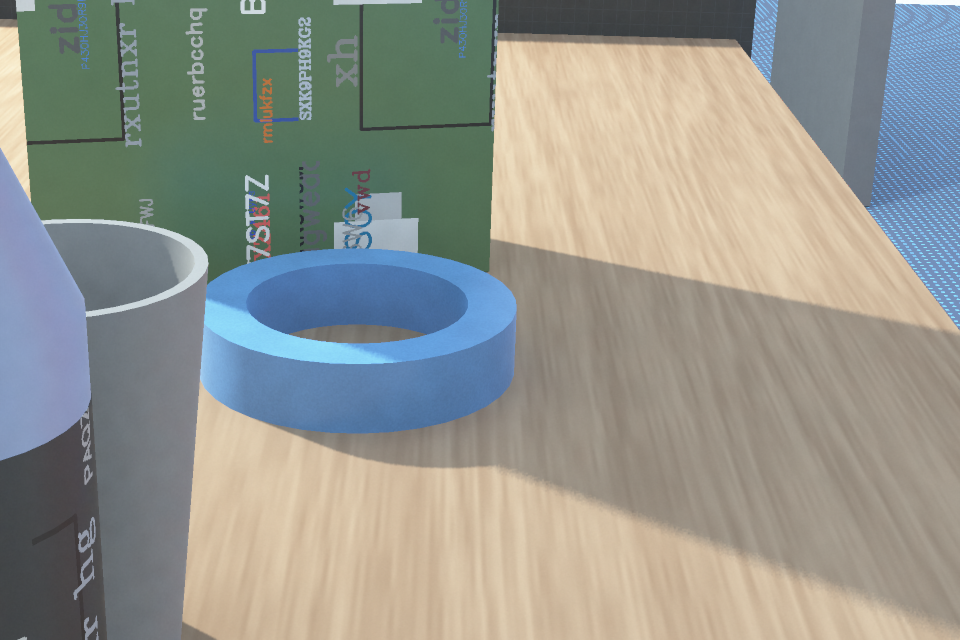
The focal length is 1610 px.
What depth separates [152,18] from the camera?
1.902 ft

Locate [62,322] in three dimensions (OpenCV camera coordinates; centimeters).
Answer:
(-7.0, 0.0, 27.0)

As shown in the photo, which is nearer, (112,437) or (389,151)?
(112,437)

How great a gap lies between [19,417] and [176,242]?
11.8 centimetres

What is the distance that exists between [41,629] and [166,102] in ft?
1.123

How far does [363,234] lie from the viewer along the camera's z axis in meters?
0.632

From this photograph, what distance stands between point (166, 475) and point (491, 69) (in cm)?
30.0

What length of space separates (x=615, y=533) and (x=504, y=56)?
616 mm

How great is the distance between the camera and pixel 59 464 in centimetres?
27.4

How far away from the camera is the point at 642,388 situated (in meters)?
0.551

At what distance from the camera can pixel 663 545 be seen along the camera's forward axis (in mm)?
451

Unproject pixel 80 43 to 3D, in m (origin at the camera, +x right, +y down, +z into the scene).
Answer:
(-0.143, -0.099, 0.576)

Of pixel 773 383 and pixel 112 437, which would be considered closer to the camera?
pixel 112 437

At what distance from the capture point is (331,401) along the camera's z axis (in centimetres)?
50.7

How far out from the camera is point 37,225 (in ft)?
0.895

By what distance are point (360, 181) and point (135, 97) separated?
91 mm

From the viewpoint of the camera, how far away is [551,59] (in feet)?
3.361

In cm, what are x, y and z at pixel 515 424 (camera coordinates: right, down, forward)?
(1.1, 3.4, 52.1)

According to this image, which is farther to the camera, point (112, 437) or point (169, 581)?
point (169, 581)

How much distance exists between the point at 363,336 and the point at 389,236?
0.206 feet

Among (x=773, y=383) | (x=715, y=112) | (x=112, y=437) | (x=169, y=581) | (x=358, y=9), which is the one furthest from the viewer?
(x=715, y=112)

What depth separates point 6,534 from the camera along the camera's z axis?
0.268 m

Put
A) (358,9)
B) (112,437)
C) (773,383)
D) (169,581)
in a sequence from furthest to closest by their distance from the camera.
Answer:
1. (358,9)
2. (773,383)
3. (169,581)
4. (112,437)
